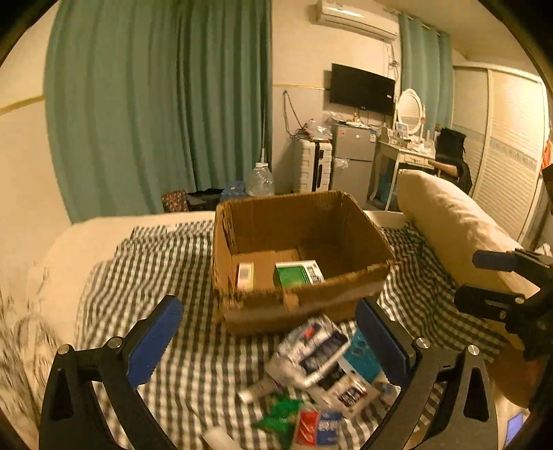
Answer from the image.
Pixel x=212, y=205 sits 78 in from the camera.
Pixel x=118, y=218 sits 25 in from the camera.
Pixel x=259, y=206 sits 17 in from the camera.
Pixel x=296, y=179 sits 75 in from the camera.
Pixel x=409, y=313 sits 14 in from the camera.
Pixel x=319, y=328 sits 11 in from the camera.
